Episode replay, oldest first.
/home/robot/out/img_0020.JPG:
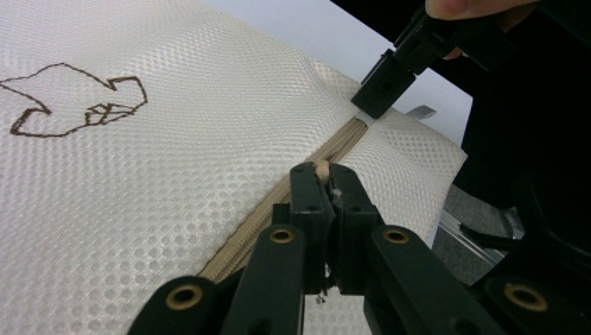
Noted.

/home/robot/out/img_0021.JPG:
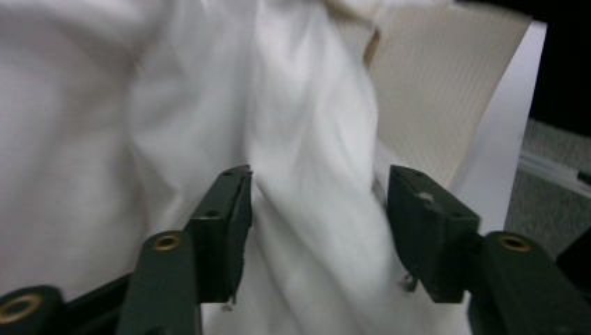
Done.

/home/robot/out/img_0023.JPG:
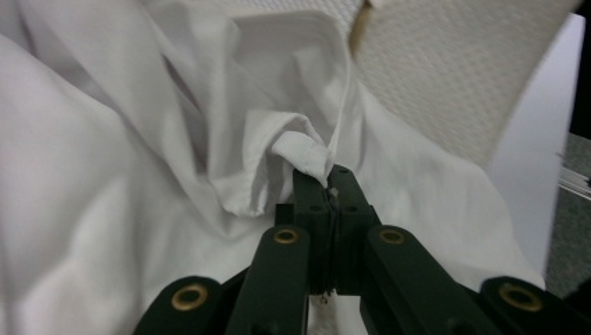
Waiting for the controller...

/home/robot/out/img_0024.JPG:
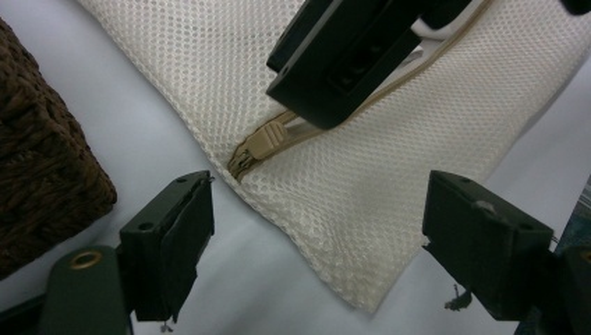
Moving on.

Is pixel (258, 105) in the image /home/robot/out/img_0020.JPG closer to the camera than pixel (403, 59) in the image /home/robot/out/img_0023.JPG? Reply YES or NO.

NO

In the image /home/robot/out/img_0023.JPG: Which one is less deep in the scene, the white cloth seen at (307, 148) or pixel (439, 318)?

pixel (439, 318)

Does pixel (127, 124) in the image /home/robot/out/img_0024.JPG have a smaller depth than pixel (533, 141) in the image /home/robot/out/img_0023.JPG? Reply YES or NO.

YES

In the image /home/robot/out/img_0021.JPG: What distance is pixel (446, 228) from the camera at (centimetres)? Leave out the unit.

6.9

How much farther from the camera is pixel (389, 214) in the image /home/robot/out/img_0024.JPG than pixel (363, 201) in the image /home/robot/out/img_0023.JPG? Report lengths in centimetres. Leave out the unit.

3.9

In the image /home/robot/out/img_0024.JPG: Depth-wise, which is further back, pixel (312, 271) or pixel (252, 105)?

pixel (252, 105)

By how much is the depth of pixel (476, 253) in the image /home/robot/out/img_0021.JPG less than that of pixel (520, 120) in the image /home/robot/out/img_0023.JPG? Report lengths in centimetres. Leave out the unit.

12.7

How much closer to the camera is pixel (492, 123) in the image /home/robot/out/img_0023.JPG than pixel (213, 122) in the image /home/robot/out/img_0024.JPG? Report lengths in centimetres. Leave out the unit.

2.5

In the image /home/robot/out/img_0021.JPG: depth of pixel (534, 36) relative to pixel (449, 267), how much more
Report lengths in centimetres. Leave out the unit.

25.9

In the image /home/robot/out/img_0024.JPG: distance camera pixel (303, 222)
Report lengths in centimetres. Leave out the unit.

11.9

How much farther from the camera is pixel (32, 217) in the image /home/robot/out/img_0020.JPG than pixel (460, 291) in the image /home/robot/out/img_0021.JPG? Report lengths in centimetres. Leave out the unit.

5.7

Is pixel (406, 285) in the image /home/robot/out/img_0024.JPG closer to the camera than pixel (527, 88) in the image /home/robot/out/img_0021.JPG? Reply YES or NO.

YES

